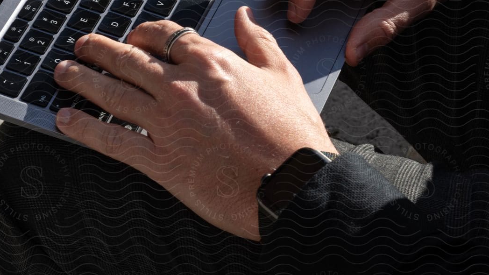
Let me know the depth of the wristwatch.
75.7 cm, roughly.
What's the end-to-end length of the wristwatch?
It measures roughly 6.0 cm.
